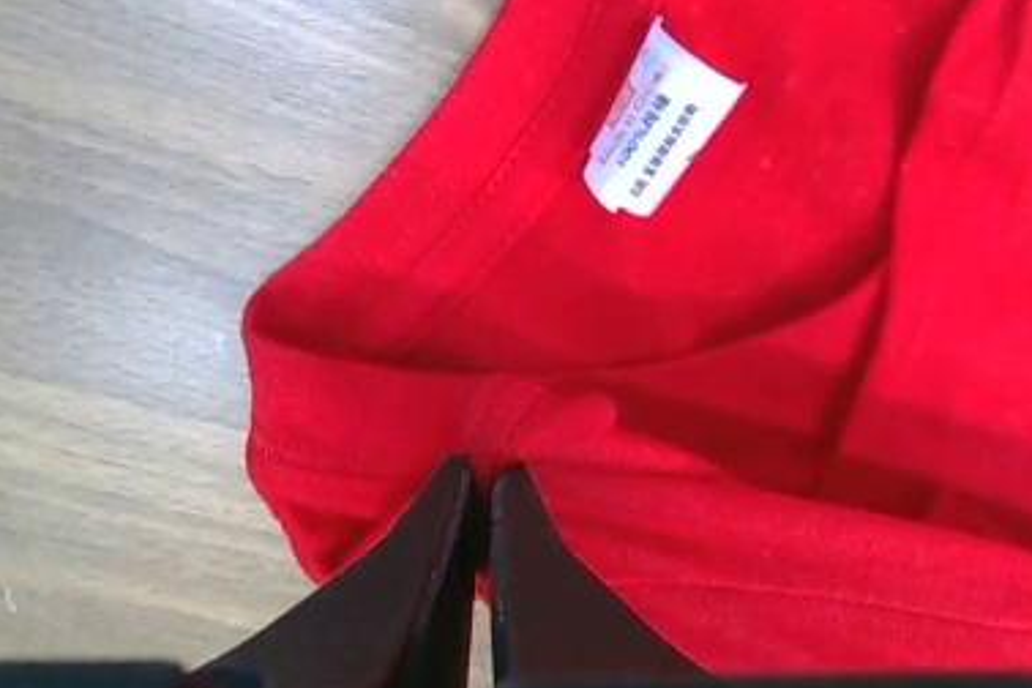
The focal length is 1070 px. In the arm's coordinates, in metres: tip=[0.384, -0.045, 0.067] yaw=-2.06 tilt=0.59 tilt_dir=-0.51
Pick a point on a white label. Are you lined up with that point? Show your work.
White label: at (672, 99)
Where the gripper would land: (486, 384)
Gap right in the picture ≈ 0.030 m
Gap up in the picture ≈ 0.050 m
Picture right, in the arm's axes = (cos(yaw), sin(yaw)) = (cos(-2.06), sin(-2.06)) = (-0.470, -0.883)
Picture up, in the arm's axes = (-sin(yaw), cos(yaw)) = (0.883, -0.470)
Move = gap right × picture right + gap up × picture up = 0.030 × (-0.470, -0.883) + 0.050 × (0.883, -0.470) = (0.030, -0.050) m
New position = tip + move = (0.384, -0.045) + (0.030, -0.050) = (0.414, -0.095) m
Distance to move = √(0.030² + (-0.050)²) = 0.058 m
Lined up (within 0.02 m)? 0.058 ≥ 0.02, so no
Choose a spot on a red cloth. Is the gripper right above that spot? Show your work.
Red cloth: at (989, 364)
Where the gripper would land: (486, 384)
Gap right in the picture ≈ 0.095 m
Gap up in the picture ≈ 0.001 m
Picture right, in the arm's axes = (cos(yaw), sin(yaw)) = (cos(-2.06), sin(-2.06)) = (-0.470, -0.883)
Picture up, in the arm's axes = (-sin(yaw), cos(yaw)) = (0.883, -0.470)
Move = gap right × picture right + gap up × picture up = 0.095 × (-0.470, -0.883) + 0.001 × (0.883, -0.470) = (-0.044, -0.084) m
New position = tip + move = (0.384, -0.045) + (-0.044, -0.084) = (0.340, -0.129) m
Distance to move = √((-0.044)² + (-0.084)²) = 0.095 m
Lined up (within 0.02 m)? 0.095 ≥ 0.02, so no
